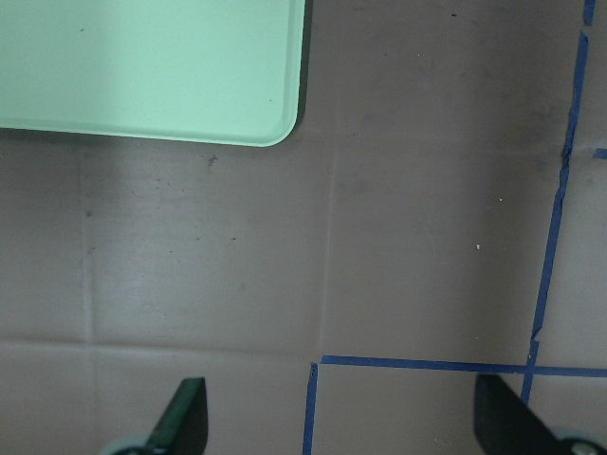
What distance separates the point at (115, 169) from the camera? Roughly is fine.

Around 44 centimetres

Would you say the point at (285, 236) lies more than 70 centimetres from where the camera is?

No

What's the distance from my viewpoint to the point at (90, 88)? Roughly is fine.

Around 42 centimetres

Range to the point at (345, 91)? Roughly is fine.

Around 42 centimetres

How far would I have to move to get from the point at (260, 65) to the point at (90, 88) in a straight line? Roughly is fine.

Around 16 centimetres

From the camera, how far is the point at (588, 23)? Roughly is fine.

Around 41 centimetres

